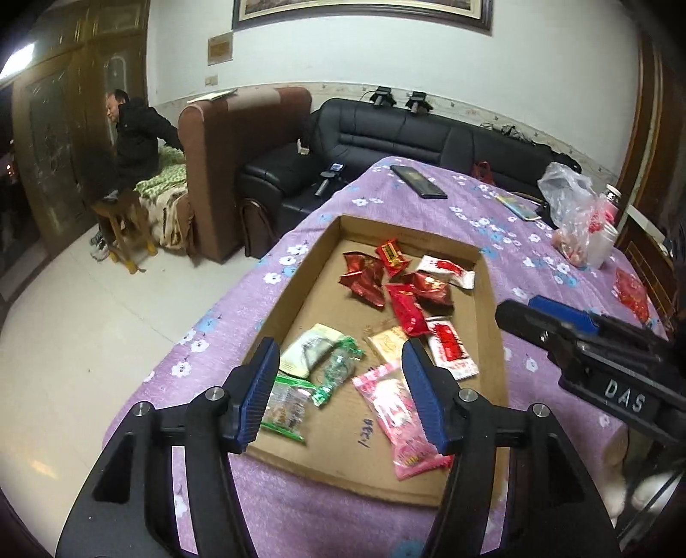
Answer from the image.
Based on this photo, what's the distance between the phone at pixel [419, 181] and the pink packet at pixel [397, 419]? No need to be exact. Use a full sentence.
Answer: The 3D distance between the phone at pixel [419, 181] and the pink packet at pixel [397, 419] comes to 53 centimetres.
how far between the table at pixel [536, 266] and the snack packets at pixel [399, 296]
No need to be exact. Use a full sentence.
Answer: The distance separating the table at pixel [536, 266] and the snack packets at pixel [399, 296] is roughly 31 centimetres.
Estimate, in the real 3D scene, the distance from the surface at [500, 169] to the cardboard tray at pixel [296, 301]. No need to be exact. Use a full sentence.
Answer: The surface at [500, 169] and the cardboard tray at pixel [296, 301] are 152 centimetres apart.
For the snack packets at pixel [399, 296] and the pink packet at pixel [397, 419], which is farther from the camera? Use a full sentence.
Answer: Of the pair the snack packets at pixel [399, 296] and the pink packet at pixel [397, 419], the one farther out is the snack packets.
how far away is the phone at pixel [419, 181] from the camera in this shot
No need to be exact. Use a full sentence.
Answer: The z-distance from the camera to the phone at pixel [419, 181] is 56 centimetres.
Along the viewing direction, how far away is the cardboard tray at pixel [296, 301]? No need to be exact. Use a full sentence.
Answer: The distance between the lens and the cardboard tray at pixel [296, 301] is 26 centimetres.
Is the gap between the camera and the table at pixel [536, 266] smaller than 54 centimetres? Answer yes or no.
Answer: Yes.
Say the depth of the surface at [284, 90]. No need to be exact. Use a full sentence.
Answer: From the viewpoint of this photo, the surface at [284, 90] is 131 centimetres away.
